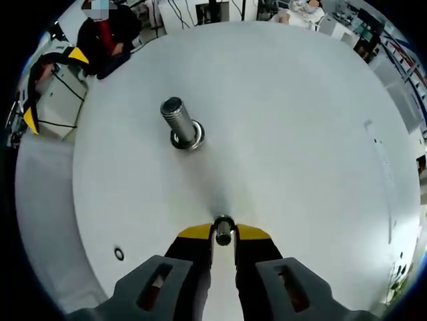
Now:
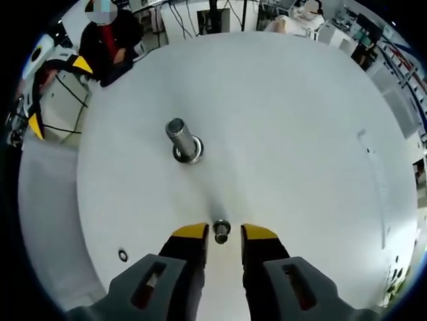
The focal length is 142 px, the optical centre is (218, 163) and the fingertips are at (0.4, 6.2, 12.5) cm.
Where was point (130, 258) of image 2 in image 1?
[126, 257]
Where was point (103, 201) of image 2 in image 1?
[98, 196]
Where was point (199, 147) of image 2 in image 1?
[200, 132]
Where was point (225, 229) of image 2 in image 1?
[228, 226]
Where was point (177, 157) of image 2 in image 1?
[175, 143]
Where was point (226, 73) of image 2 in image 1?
[227, 60]
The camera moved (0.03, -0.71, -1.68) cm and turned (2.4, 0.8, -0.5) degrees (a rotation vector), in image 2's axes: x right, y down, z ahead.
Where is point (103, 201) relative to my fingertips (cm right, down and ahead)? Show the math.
Match in image 1: (98, 196)
Lens distortion: too large to triangulate
Depth ~ 16.2 cm
Right of the camera ~ -18.2 cm
Down from the camera ~ 6.0 cm
Offset = (right, down, depth) - fingertips = (-18.2, 6.0, 16.2) - (0.4, 6.2, 12.5) = (-18.6, -0.2, 3.7) cm
Between the fingers? no
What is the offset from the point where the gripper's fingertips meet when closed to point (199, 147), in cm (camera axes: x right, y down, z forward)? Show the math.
Match in image 1: (200, 132)
Lens distortion: small
Without the rotation = (200, 132) rotated by (-2.4, -0.8, 0.5) degrees = (198, 138)
Disparity in y = 138 - 147 = -9 px, too small to triangulate
Depth ~ 16.2 cm
Right of the camera = (x - centre x) * depth / focal length = (199 - 218) * 16.2 / 142 = -2.2 cm
Down from the camera = (y - centre y) * depth / focal length = (147 - 163) * 16.2 / 142 = -1.8 cm
Offset = (right, down, depth) - fingertips = (-2.2, -1.8, 16.2) - (0.4, 6.2, 12.5) = (-2.6, -8.0, 3.7) cm
Between the fingers? no
